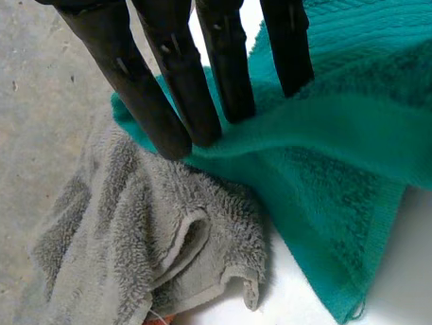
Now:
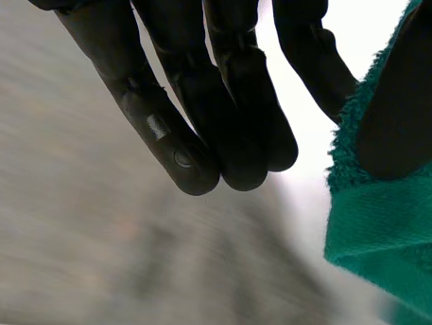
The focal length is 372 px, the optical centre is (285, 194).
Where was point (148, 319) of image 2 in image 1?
[56, 289]
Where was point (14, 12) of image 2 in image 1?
out of view
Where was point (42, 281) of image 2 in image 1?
out of view
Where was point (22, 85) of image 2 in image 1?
out of view
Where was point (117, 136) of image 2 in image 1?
[68, 121]
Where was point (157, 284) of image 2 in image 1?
[71, 246]
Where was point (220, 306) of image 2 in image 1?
[117, 237]
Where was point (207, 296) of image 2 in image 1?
[107, 231]
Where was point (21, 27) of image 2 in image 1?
out of view
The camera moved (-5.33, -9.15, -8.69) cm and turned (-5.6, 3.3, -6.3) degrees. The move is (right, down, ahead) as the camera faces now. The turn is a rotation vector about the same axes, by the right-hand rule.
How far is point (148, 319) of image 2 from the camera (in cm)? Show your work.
Same point in image 1: (56, 289)
Lens distortion: small
With the camera's turn undone = (56, 289) rotated by (5.6, -3.3, 6.3) degrees = (22, 227)
Parallax in x = 22 − 148 = -126 px
Pixels from centre = 22 − 285 = -263 px
Depth = (focal length × move right − pixels from centre × move ahead) / parallax = (372 × (-5.33) − (-263) × (-8.69)) / (-126) = (-1982.76 − 2285.47) / (-126) = -4268.23 / (-126) = 33.9 cm
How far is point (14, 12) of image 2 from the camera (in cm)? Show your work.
Same point in image 1: out of view, so can't triangulate
Estimated depth ≈ 43.9 cm
